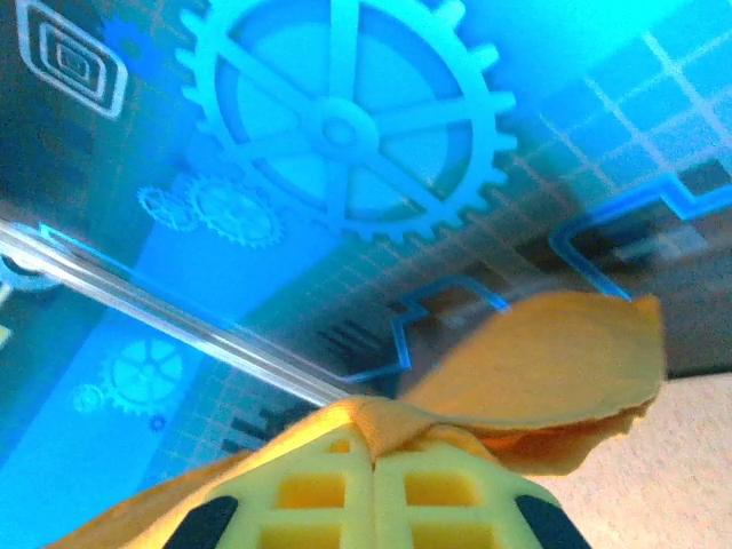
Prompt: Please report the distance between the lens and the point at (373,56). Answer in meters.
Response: Its depth is about 0.31 meters.

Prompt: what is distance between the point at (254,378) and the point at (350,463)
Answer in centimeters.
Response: roughly 89 centimeters

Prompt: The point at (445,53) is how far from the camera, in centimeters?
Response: Depth: 30 centimeters.

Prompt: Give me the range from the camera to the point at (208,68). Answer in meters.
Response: That's 0.36 meters.

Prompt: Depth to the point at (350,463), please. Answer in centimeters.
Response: Roughly 7 centimeters from the viewpoint.

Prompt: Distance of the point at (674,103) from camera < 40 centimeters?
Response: Yes.

